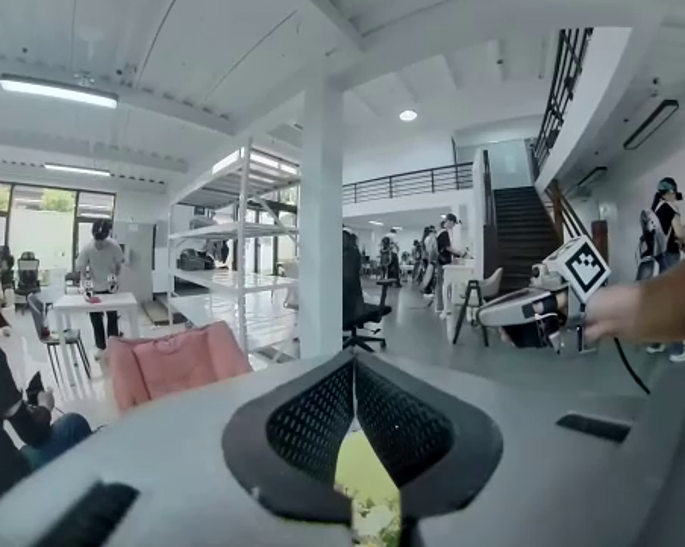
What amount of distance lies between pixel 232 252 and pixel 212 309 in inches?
186.77

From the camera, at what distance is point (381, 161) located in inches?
284.29

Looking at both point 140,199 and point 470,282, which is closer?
point 470,282

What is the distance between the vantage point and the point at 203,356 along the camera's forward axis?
43.72 inches

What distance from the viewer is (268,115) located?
1.961 m

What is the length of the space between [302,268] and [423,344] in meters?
1.614

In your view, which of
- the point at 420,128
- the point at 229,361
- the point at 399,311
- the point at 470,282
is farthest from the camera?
the point at 420,128

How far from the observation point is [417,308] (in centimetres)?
386.1

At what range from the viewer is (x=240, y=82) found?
1680mm

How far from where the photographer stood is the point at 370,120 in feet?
21.501

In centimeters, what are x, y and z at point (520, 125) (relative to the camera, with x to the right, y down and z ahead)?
(563.7, -450.1, 506.1)

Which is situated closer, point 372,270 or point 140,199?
point 140,199

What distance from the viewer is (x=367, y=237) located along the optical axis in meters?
7.739

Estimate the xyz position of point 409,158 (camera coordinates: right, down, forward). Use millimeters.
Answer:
(2222, -3754, 6683)

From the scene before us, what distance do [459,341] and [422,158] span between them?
6.186 metres

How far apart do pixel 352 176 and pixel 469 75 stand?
16.872 ft

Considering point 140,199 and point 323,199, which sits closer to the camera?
point 323,199

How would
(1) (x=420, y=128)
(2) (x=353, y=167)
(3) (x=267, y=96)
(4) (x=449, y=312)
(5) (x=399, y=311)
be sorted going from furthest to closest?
(2) (x=353, y=167) > (1) (x=420, y=128) > (5) (x=399, y=311) > (4) (x=449, y=312) > (3) (x=267, y=96)

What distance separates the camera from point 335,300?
170.5cm

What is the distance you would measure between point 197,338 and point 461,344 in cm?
241.3

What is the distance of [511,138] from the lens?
5.355 metres

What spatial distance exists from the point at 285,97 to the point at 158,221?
476.8 cm

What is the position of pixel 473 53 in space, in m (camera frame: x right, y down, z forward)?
(3.365, -5.501, 3.676)
